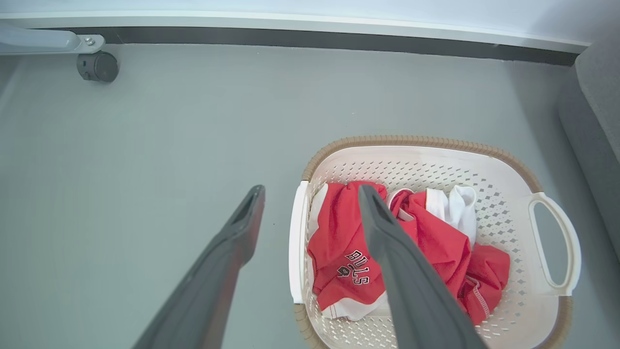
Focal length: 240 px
depth from camera for the spot at pixel 301,224
Answer: Roughly 0.237 meters.
i need the depth for the spot at pixel 306,322
Answer: Roughly 0.210 meters.
Quick check: how far is the spot at pixel 306,322 from the spot at pixel 301,224?
Answer: Roughly 0.089 meters.
